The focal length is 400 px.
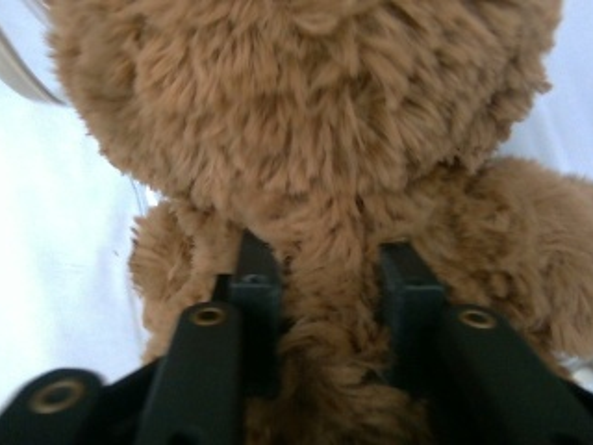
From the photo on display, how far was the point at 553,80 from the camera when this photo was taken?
0.22 m

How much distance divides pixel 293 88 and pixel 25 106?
220mm

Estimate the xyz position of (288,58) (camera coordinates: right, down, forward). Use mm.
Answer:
(-2, -33, 80)

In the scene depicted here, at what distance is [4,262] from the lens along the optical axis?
0.23 metres

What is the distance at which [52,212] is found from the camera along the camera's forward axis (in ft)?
0.74

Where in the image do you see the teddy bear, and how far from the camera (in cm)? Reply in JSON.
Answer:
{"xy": [323, 130], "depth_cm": 8.5}

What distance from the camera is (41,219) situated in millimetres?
227

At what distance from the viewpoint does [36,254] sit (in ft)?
0.74

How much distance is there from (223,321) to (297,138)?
40 mm

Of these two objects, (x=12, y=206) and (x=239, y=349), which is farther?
(x=12, y=206)

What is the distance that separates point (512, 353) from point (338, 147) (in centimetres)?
4.9

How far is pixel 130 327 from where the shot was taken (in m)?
0.23

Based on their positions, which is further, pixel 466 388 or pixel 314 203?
pixel 314 203

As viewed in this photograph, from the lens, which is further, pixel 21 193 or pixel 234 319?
pixel 21 193

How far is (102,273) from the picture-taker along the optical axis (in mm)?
226

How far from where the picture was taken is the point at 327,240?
89 millimetres

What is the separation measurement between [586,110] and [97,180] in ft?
0.89

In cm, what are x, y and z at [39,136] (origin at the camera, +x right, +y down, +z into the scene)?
(-15.0, -5.0, 22.8)
